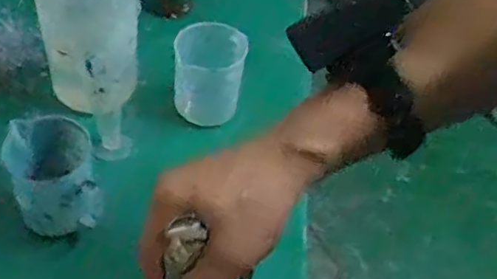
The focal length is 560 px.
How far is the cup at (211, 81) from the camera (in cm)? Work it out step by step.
Endpoints: (211, 21), (211, 127)
True size ~ 14.5 cm
Apparent size = 127 - 21 = 106 px
Depth = focal length * true size / apparent size = 560 * 14.5 / 106 = 76.6 cm
